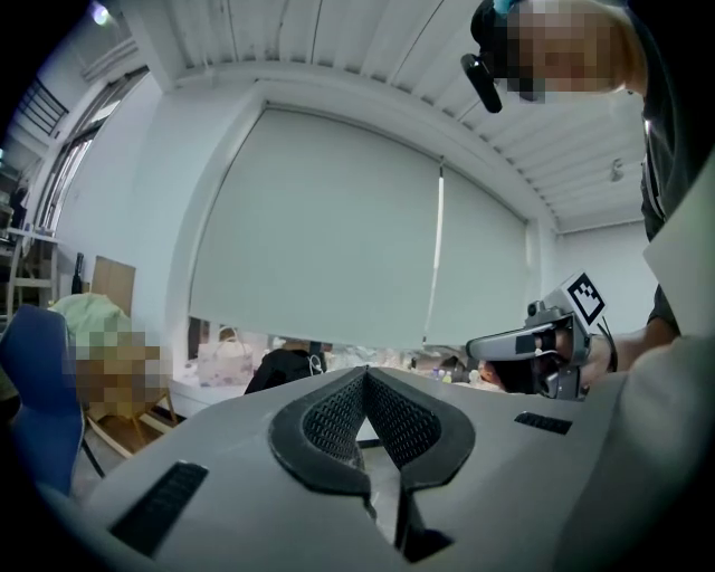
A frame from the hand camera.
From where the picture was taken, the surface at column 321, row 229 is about 106.1 cm away.
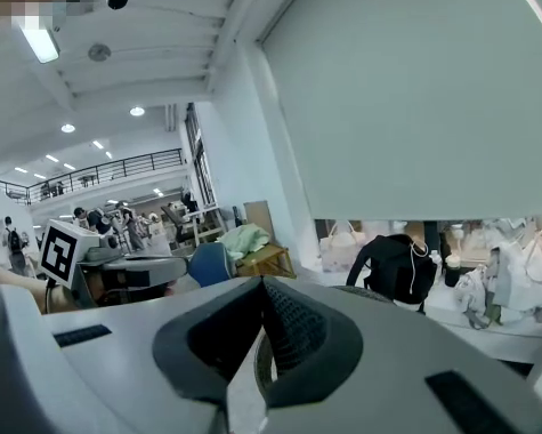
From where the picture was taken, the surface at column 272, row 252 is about 116.8 cm away.
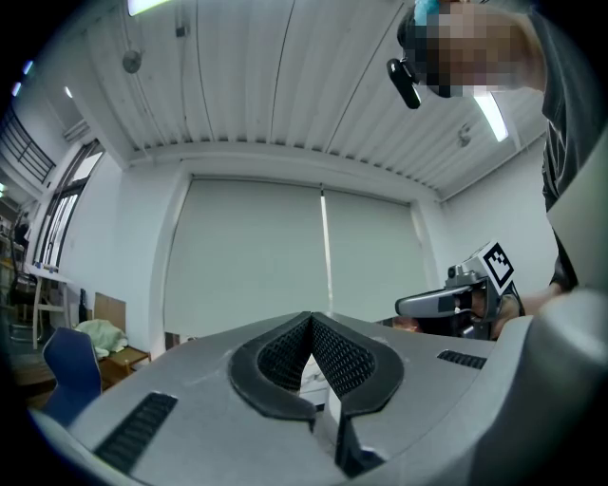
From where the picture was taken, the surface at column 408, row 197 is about 207.0 cm away.
